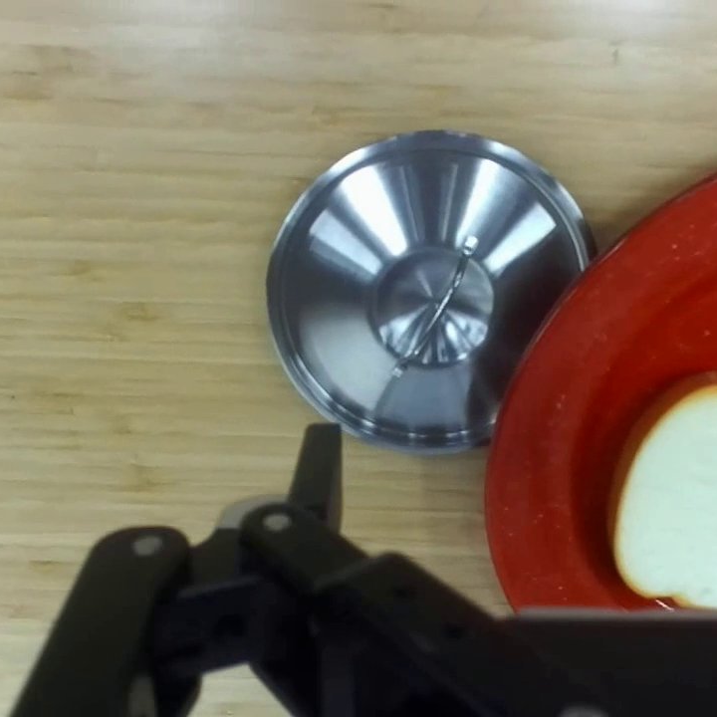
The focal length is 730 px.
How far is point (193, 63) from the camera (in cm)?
23.8
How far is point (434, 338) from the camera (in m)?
0.274
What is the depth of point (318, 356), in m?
0.276
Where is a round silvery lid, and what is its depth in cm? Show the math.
Pixel: (433, 250)
Edge pixels: (289, 211), (527, 343)
Span in the image = sqrt((527 - 289)**2 + (343 - 211)**2) = 272 px
True span ~ 10.0 cm
Depth = focal length * true span / span in the image = 730 * 10.0 / 272 = 26.8 cm
